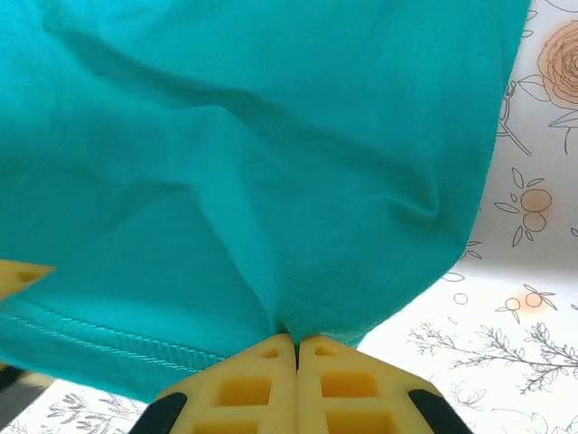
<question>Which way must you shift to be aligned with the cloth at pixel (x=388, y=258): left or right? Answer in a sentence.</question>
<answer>To grasp the cloth at pixel (x=388, y=258), the jaws have to slide right.</answer>
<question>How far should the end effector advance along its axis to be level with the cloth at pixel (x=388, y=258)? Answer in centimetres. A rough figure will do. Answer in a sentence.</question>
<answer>Looking down the gripper's axis, the fingertips are behind the cloth at pixel (x=388, y=258) by 6 centimetres.</answer>
